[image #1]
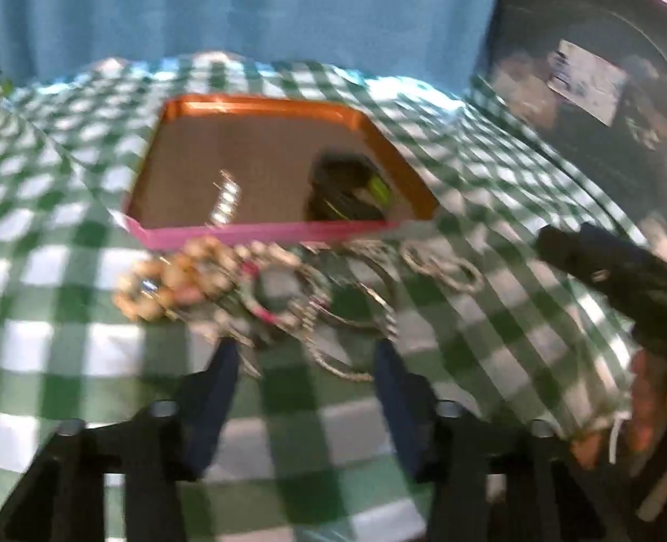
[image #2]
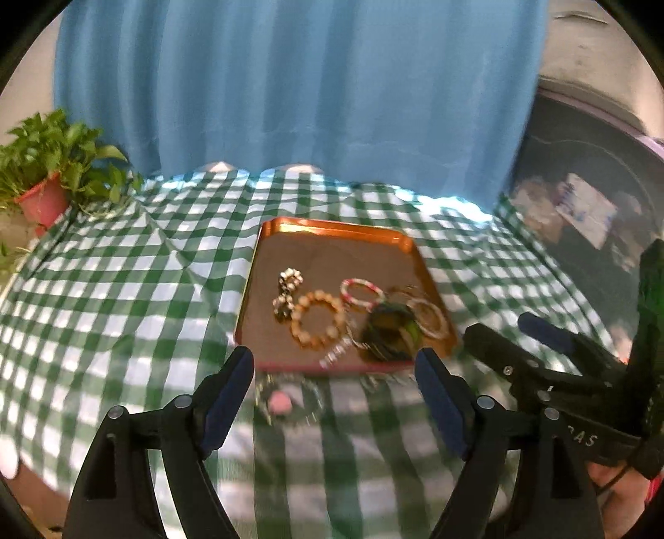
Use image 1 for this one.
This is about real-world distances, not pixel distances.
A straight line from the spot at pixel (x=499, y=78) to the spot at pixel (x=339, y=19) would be 39.4 centimetres long.
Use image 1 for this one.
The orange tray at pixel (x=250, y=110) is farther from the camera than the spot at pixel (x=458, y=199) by 5.6 centimetres.
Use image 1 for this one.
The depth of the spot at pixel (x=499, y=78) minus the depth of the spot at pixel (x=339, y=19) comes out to 14.3 centimetres.
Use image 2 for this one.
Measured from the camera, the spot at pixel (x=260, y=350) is 24.8 centimetres away.
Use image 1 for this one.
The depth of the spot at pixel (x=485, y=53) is 57.9 centimetres.
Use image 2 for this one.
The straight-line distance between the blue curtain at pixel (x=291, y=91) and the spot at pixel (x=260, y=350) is 50.1 centimetres.
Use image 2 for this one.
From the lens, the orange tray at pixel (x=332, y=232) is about 41.5 centimetres away.
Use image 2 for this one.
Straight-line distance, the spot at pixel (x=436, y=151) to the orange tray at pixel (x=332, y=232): 31.7 centimetres.
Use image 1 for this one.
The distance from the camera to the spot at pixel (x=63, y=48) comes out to 31.8 centimetres.
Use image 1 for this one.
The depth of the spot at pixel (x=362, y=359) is 17.5 centimetres.
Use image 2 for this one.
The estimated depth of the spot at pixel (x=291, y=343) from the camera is 25.9 centimetres.
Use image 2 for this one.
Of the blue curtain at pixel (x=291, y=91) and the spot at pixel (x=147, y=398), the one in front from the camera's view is the spot at pixel (x=147, y=398).
